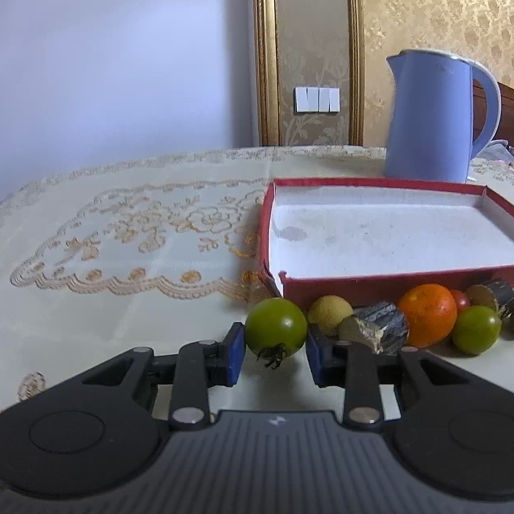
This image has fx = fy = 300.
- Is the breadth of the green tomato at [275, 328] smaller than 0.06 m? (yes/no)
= yes
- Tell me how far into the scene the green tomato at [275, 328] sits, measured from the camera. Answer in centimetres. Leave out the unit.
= 13.5
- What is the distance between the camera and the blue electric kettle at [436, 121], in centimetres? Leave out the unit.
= 37.2
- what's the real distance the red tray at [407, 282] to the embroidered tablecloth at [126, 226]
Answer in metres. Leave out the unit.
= 0.320
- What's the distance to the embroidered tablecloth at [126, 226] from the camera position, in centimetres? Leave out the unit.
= 34.1
